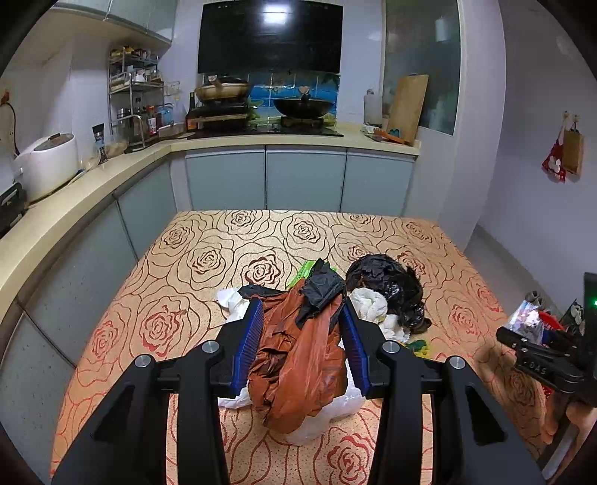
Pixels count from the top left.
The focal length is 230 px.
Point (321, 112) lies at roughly 104.8 centimeters from the camera.
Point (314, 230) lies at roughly 45.9 centimeters from the camera.
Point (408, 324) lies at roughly 24.1 centimeters from the camera.
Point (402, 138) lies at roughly 101.1 centimeters from the camera.
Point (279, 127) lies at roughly 109.1 centimeters from the camera.
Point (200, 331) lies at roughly 25.3 centimeters from the camera.
